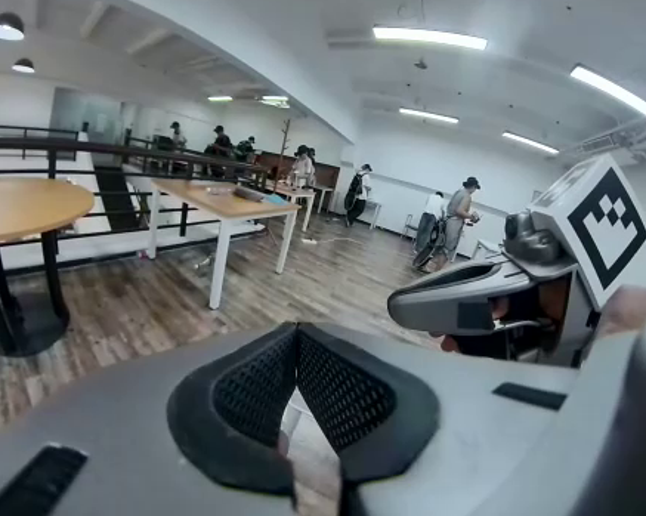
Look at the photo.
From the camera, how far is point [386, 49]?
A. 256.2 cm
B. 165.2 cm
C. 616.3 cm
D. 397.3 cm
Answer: A.
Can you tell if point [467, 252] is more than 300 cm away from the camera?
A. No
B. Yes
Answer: B.
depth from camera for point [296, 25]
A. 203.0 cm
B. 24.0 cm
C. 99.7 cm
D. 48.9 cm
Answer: A.
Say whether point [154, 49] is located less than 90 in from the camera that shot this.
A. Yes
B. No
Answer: B.
